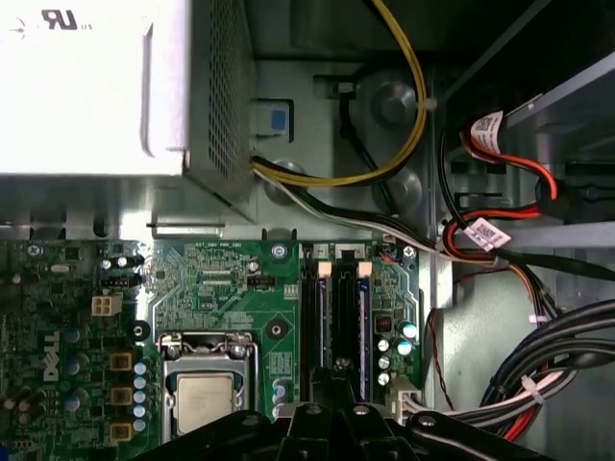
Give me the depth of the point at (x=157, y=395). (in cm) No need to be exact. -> 20 cm
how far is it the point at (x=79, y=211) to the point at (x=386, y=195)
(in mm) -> 157 mm
